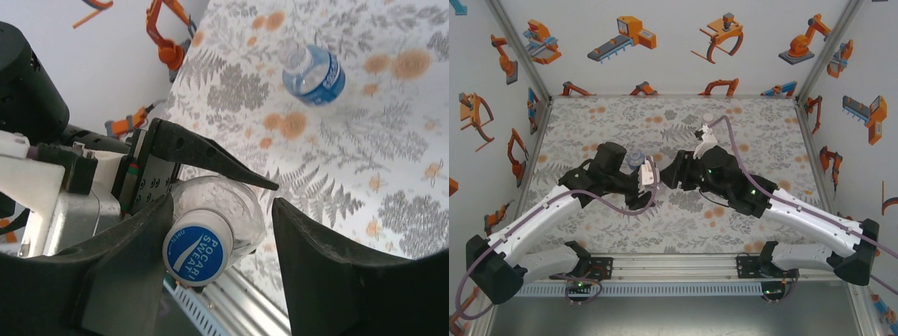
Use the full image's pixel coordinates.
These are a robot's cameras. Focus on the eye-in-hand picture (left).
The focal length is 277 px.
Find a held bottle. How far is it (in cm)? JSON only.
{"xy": [199, 248], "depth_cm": 11.7}
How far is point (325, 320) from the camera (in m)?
0.073
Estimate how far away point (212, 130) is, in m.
0.565
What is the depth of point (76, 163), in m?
0.111
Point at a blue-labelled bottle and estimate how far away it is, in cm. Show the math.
Location: (316, 73)
Endpoints: (299, 99), (320, 47)
Size in pixels = sqrt((320 - 299)^2 + (99 - 47)^2) = 56 px
Physical size: about 6.0 cm
Distance from the camera = focal length * physical size / size in pixels = 277 * 6.0 / 56 = 29.7 cm
